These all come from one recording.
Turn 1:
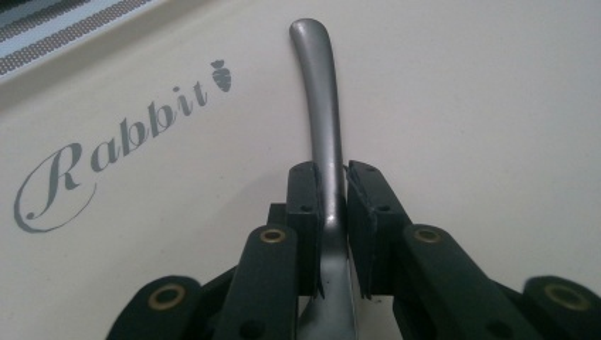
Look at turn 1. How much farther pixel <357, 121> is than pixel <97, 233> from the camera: two centimetres.
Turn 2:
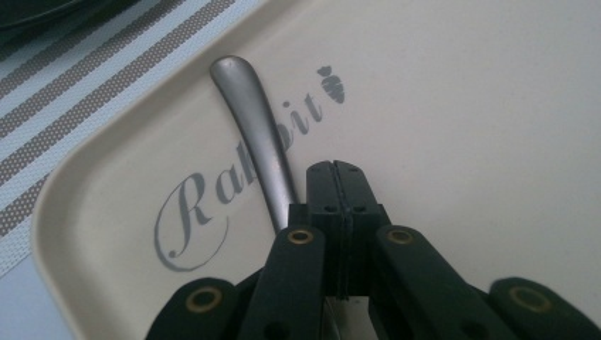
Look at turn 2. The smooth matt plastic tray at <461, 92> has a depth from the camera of twelve centimetres.
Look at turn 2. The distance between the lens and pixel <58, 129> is fourteen centimetres.
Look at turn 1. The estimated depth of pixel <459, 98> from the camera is fourteen centimetres.
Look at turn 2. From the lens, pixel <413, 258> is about six centimetres away.
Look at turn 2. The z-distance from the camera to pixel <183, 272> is eleven centimetres.
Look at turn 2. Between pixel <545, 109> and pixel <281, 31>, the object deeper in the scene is pixel <281, 31>.
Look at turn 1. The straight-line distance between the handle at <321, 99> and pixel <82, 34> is thirteen centimetres.
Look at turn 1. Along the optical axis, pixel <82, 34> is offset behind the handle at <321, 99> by three centimetres.
